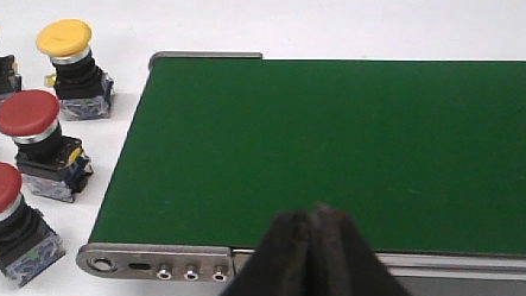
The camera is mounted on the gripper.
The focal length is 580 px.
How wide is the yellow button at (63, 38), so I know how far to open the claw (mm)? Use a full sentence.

The estimated width of the yellow button at (63, 38) is 36 mm.

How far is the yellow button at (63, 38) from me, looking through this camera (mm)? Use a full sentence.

From the lens, the yellow button at (63, 38) is about 413 mm away.

